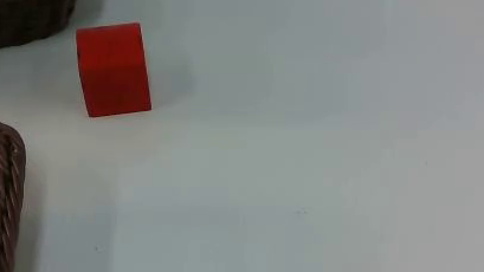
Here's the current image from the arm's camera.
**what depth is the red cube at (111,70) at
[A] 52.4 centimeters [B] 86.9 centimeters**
A

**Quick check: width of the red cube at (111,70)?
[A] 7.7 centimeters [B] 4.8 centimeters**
B

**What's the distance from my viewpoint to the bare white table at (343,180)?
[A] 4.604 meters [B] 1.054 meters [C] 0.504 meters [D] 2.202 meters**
C

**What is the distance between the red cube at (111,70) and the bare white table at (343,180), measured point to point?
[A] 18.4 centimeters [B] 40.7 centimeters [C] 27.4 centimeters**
A

